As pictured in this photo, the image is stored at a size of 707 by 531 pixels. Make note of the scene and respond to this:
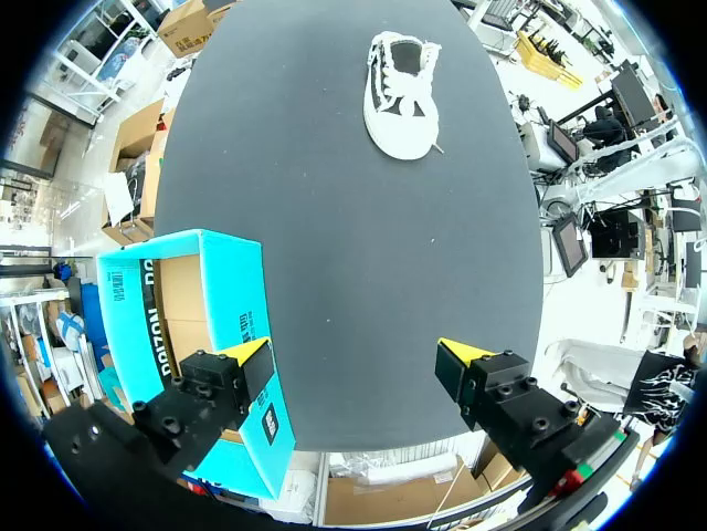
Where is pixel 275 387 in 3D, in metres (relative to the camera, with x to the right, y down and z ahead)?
(-0.116, 0.185, 0.286)

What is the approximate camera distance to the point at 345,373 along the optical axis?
1.031 feet

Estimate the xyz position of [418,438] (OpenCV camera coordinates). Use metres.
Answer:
(0.112, 0.322, 0.318)

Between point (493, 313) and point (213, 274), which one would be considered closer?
point (213, 274)

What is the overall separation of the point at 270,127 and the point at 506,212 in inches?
15.89

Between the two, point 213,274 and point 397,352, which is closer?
point 213,274

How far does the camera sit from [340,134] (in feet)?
1.021

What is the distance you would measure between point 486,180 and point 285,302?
0.360m

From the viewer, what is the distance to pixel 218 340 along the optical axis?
0.170 m

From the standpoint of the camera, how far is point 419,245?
31.5cm

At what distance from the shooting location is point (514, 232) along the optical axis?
32.0 cm

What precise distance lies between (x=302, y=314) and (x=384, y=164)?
242 millimetres

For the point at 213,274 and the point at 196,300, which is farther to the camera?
the point at 196,300

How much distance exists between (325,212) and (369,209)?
60 millimetres

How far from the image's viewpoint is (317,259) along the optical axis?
31.2cm

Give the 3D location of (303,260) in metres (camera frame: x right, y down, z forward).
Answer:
(-0.071, 0.001, 0.311)

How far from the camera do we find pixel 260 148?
30.9cm

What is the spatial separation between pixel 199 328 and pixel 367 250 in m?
0.292

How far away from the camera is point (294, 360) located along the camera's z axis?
0.312 meters

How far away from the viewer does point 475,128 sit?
0.318 m

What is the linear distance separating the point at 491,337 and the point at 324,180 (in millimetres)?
356
